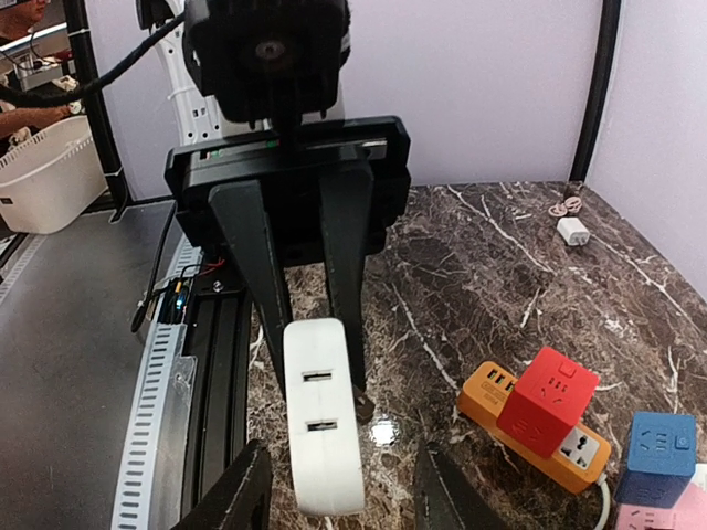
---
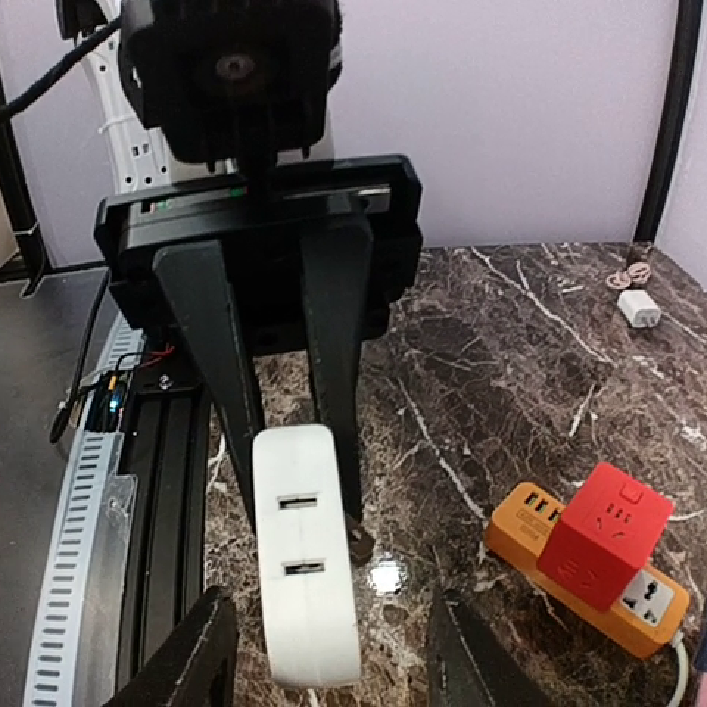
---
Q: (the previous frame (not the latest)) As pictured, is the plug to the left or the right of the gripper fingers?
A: Right.
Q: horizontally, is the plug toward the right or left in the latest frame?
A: Right.
